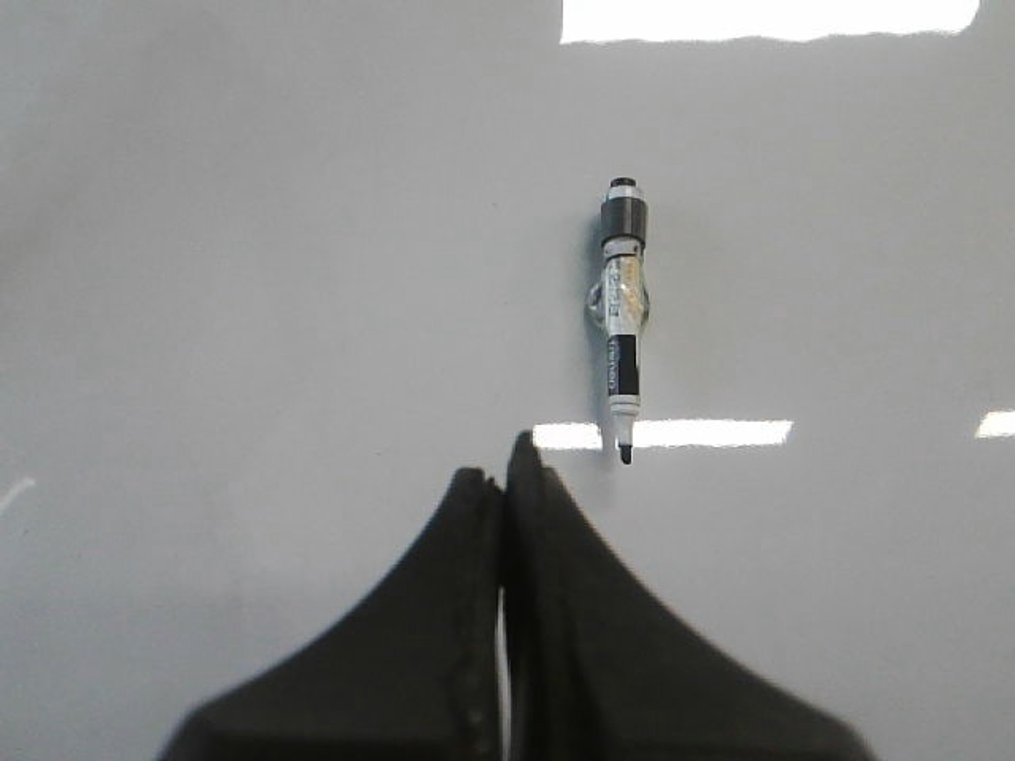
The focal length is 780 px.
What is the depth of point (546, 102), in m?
0.406
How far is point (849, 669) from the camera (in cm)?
35.9
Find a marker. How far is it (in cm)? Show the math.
Pixel: (619, 300)
Edge pixels: (618, 178), (618, 449)
Size in the image = 449 - 178 = 271 px
Actual size ≈ 13.1 cm
Depth = focal length · actual size / size in the image = 780 · 13.1 / 271 = 37.7 cm
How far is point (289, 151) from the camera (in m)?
0.397
